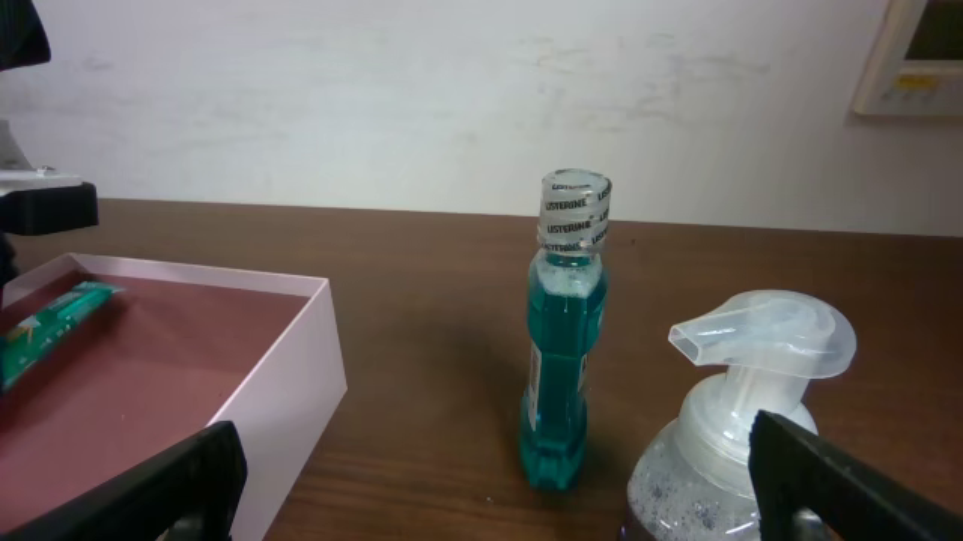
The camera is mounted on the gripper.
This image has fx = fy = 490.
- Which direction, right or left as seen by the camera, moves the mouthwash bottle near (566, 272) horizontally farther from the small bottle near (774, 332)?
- left
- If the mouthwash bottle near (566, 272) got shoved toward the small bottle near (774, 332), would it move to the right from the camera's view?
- yes
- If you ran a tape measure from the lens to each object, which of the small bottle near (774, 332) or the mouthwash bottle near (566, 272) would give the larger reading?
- the mouthwash bottle
